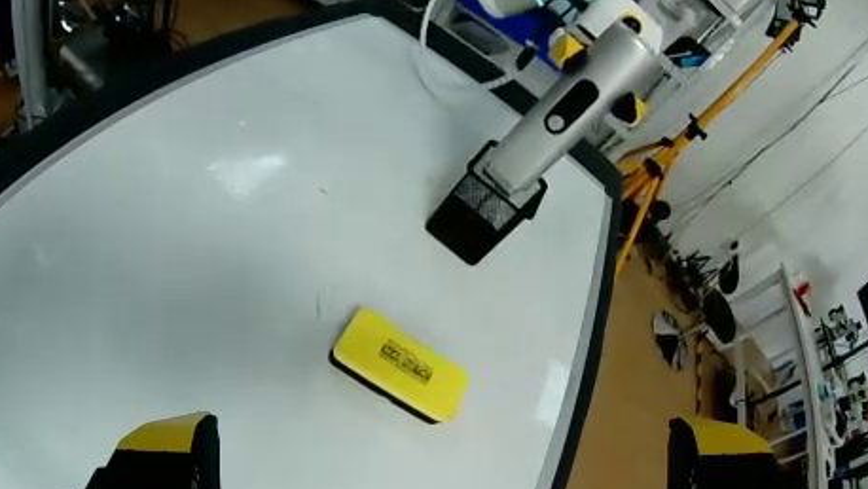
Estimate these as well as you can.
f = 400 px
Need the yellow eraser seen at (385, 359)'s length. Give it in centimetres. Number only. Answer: 10.8
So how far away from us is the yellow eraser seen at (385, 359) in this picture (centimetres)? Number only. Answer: 30.2
